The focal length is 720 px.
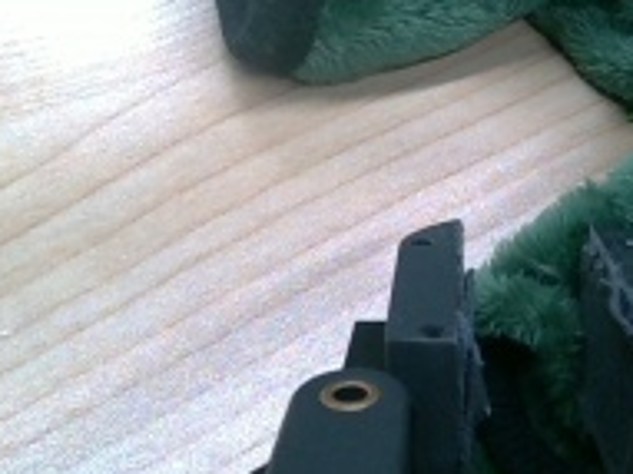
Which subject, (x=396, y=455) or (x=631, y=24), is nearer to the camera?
(x=396, y=455)

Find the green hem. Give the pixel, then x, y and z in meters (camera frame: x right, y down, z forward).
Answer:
(548,452), at (0.028, 0.026, 0.082)

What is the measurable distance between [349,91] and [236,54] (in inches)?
0.87

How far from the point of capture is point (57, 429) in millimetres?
104

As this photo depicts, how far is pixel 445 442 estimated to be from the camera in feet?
0.239

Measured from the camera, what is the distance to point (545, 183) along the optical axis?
5.28 inches

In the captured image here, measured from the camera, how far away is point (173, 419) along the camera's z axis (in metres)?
0.105

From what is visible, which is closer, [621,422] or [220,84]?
[621,422]

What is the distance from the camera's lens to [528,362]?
0.089 meters

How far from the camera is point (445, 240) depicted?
0.305ft

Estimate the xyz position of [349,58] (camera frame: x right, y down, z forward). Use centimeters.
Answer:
(0.7, -3.4, 13.8)

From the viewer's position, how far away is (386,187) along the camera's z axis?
5.14 inches

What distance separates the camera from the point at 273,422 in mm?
106

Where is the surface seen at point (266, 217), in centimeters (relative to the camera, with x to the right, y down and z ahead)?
(-0.8, -0.3, 12.5)

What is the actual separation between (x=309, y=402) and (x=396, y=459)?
1.2 centimetres

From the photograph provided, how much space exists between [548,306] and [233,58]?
82 millimetres

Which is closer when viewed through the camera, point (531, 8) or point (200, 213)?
point (200, 213)

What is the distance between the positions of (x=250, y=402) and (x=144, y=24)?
3.09 inches
